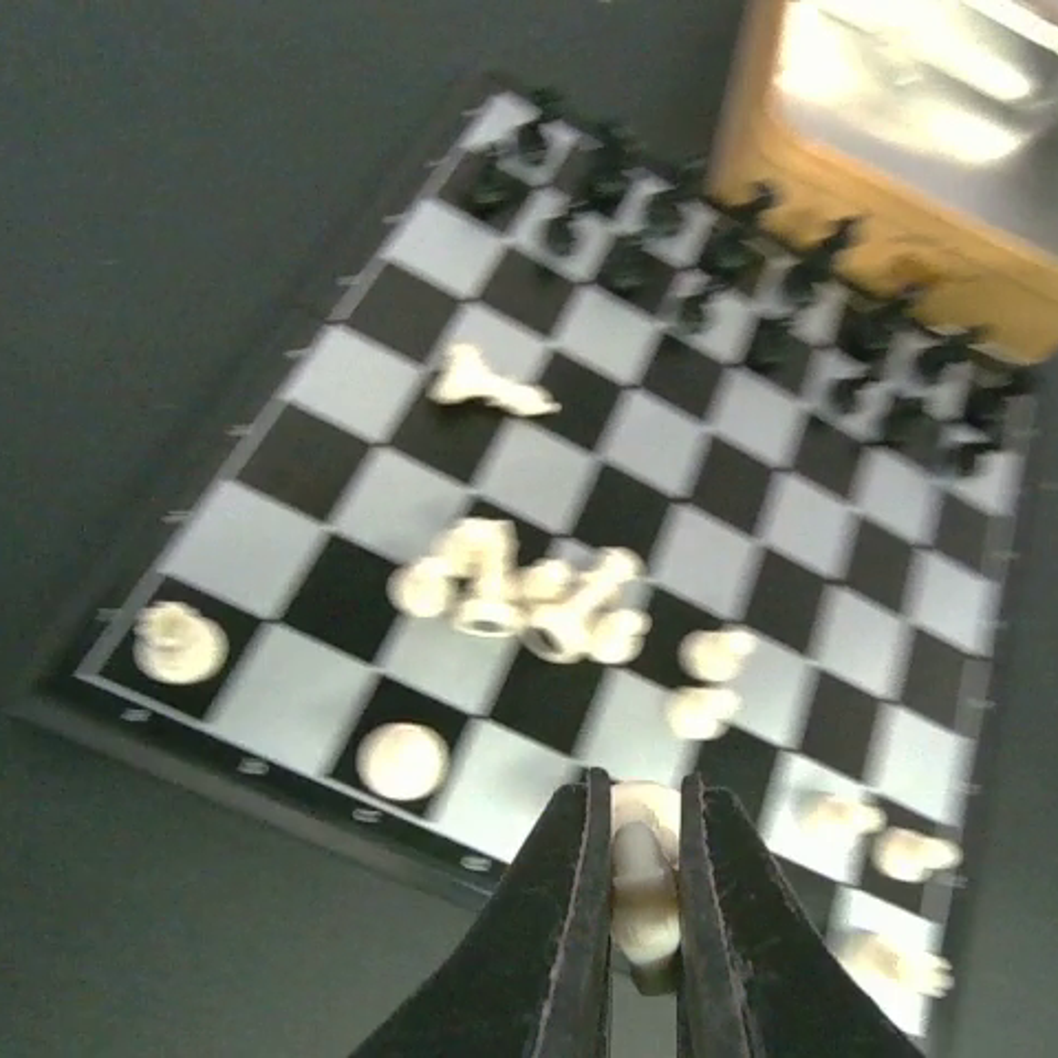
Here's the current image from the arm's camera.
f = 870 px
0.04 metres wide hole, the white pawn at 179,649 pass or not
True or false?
true
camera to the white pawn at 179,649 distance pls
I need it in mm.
Roughly 218 millimetres.
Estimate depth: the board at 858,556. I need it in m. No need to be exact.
0.31 metres.
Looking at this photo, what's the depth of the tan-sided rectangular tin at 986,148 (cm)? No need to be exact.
It's roughly 46 centimetres from the lens.
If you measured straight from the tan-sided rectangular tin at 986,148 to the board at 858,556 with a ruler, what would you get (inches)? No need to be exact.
It's about 11 inches.
